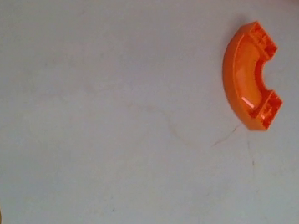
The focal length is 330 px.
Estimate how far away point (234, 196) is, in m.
0.259
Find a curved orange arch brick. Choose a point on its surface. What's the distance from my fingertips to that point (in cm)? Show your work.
Where the fingertips would meet: at (162, 205), depth ~ 9.4 cm
Curved orange arch brick: at (252, 75), depth ~ 26.6 cm
Forward = object depth - fingertip depth = 26.6 - 9.4 = 17.2 cm
Right of the fingertips ~ 7.6 cm
Down from the fingertips ~ -4.1 cm
Straight-line distance = sqrt(forward**2 + right**2 + down**2) = sqrt(17.2**2 + 7.6**2 + (-4.1)**2) = 19.2 cm
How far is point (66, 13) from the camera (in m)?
0.209
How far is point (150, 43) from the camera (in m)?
0.236
